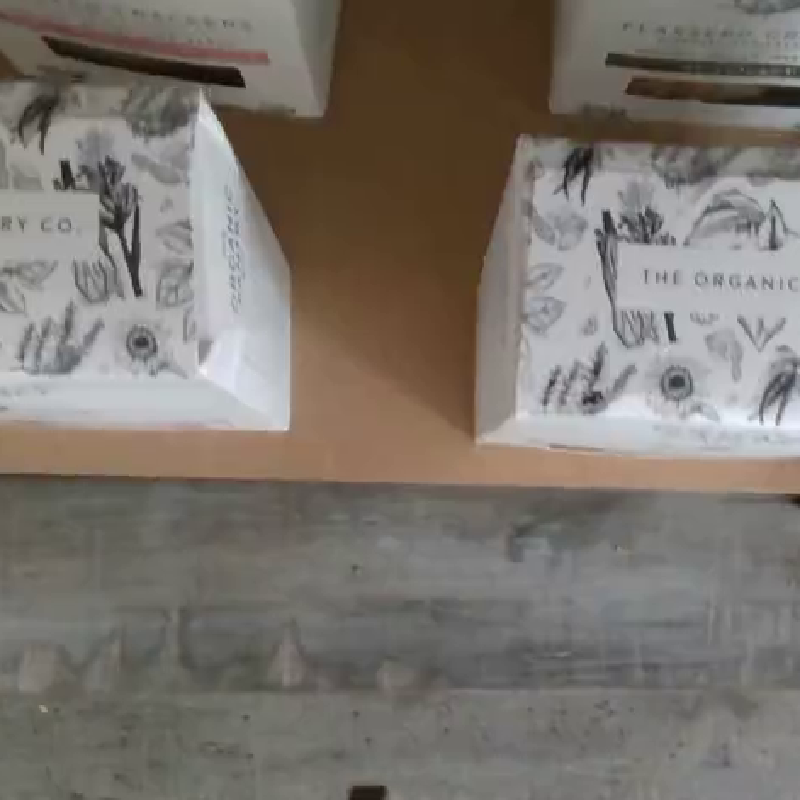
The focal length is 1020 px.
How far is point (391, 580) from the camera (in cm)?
47.2
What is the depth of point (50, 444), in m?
0.397
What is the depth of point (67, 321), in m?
0.221
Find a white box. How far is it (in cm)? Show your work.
Pixel: (248, 43)
Edge pixels: (0, 50), (333, 50)
Span in the image = 333 - 0 = 333 px
Real span: about 11.8 cm
Distance = focal length * real span / span in the image = 1020 * 11.8 / 333 = 36.1 cm
